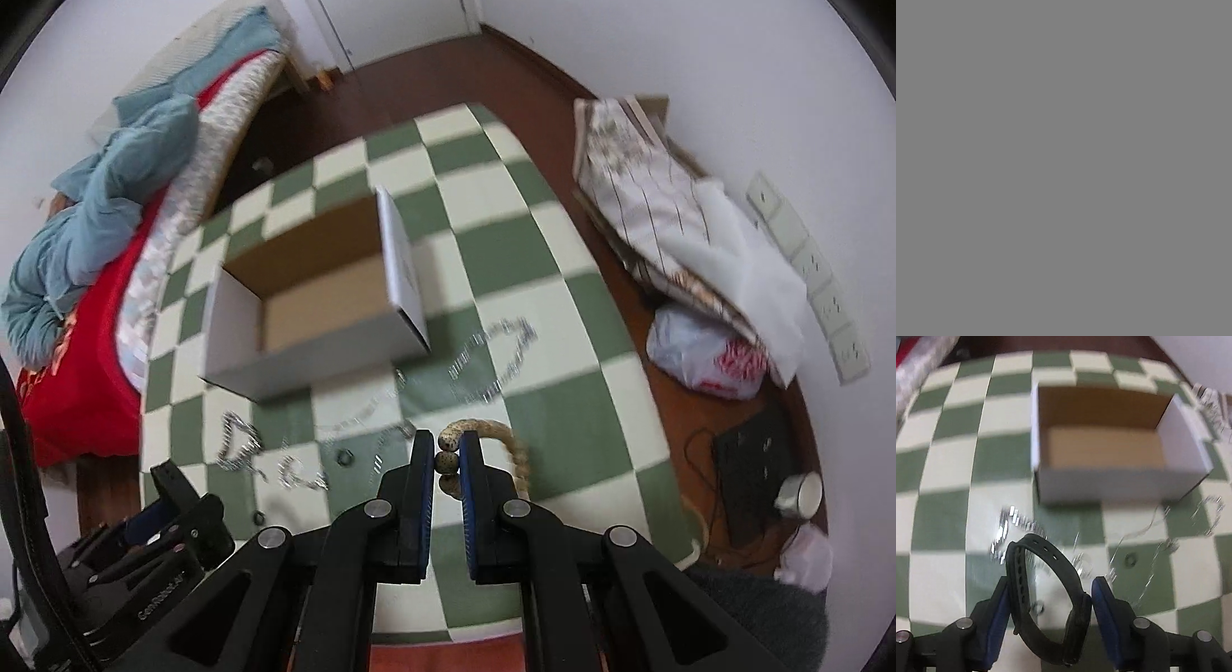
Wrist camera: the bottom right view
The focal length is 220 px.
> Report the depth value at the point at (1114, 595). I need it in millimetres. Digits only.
227
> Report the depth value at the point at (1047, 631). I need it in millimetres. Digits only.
206
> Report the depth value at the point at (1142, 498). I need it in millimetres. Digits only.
276
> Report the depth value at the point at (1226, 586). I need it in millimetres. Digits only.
235
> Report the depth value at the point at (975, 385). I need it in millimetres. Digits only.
352
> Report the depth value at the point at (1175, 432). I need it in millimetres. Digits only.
264
